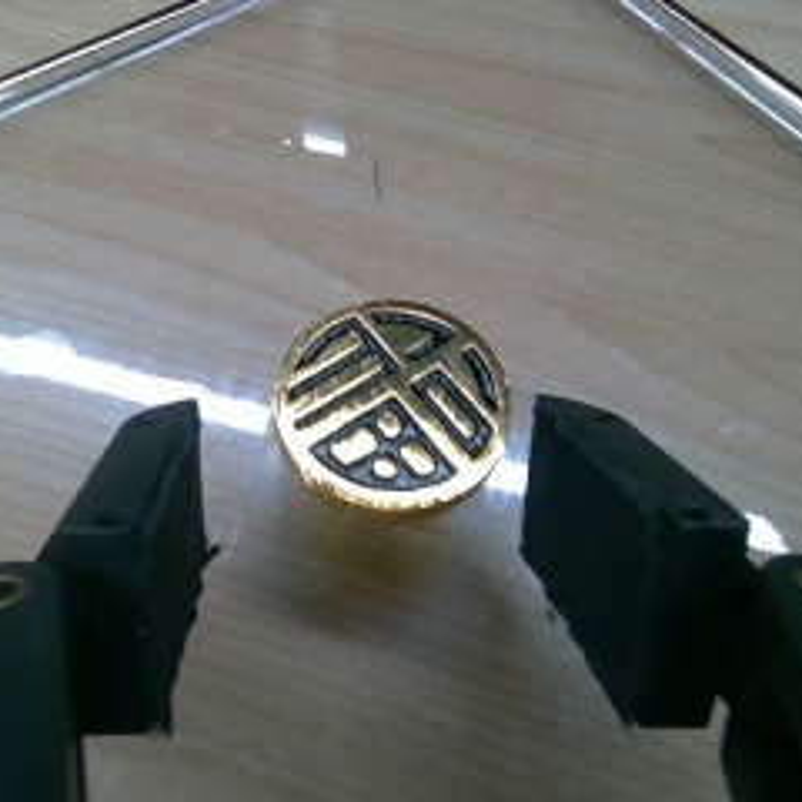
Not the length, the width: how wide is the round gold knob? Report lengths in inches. 1.3 inches
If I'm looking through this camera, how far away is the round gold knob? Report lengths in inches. 4.0 inches
